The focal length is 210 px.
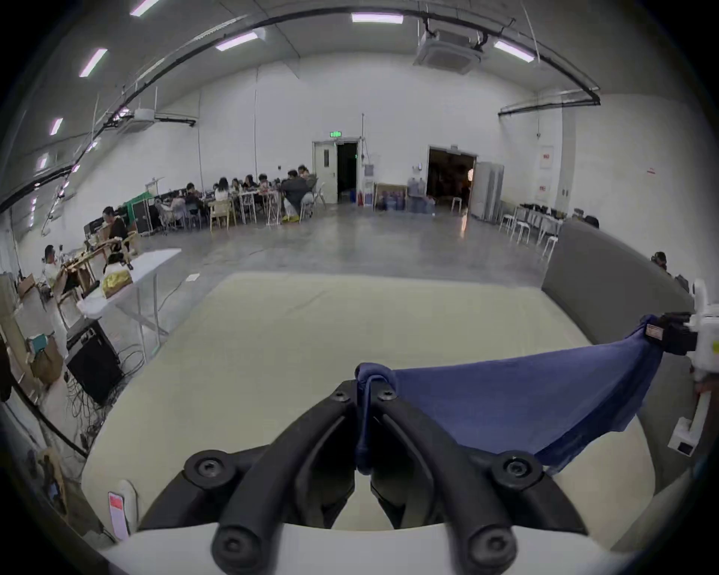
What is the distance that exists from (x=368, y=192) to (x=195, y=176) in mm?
6414

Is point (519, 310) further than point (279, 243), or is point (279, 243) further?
point (279, 243)

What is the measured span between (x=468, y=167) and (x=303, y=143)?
5273 millimetres

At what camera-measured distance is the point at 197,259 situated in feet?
8.756

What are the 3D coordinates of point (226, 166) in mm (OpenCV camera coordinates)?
(-4534, -4156, 5548)

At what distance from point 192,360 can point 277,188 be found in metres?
4.314

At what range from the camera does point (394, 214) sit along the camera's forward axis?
17.366 feet

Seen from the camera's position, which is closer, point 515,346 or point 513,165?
point 515,346

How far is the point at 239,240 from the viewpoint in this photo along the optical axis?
340.2 centimetres

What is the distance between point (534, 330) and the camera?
731 millimetres

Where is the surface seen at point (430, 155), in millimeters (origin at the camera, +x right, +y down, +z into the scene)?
(2177, -4127, 5558)

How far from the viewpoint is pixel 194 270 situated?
232.8 centimetres

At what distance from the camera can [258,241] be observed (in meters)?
3.334

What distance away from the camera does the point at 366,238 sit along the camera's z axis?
3.506 meters

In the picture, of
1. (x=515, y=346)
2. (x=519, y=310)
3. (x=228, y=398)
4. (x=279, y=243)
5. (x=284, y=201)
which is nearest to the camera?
(x=228, y=398)

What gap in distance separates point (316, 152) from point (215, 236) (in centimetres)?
396.3

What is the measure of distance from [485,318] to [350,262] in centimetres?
198.8

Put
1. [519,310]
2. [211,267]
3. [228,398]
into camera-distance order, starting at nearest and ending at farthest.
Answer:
[228,398]
[519,310]
[211,267]

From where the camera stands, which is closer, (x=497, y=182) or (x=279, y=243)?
(x=279, y=243)

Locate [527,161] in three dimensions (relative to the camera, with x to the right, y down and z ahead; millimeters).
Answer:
(5822, -4408, 4983)

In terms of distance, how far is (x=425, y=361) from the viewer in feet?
2.092

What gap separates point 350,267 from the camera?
253.6 centimetres

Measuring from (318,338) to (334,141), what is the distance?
6514mm
